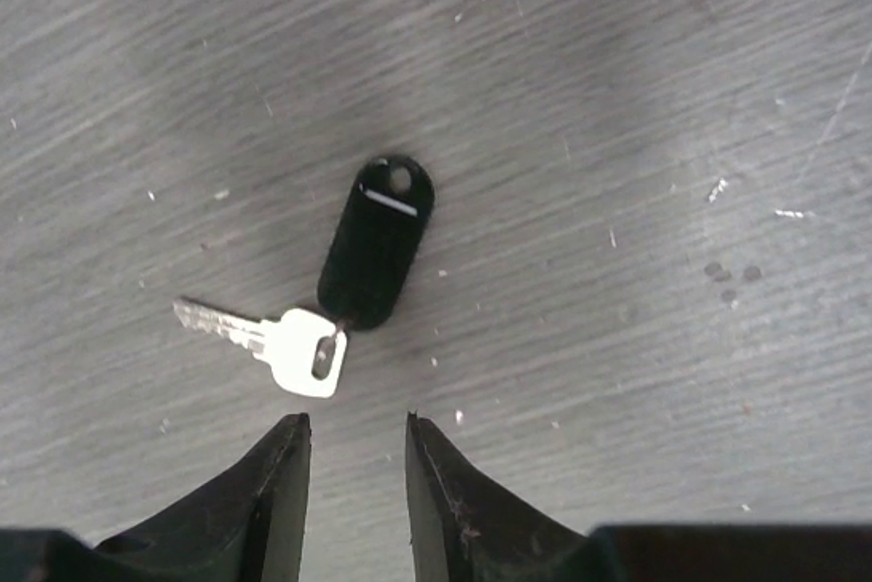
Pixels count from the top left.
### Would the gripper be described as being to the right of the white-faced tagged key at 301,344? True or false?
True.

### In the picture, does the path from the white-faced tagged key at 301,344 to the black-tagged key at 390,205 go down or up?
up

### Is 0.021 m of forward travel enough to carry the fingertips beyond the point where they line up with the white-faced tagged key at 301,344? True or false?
False.

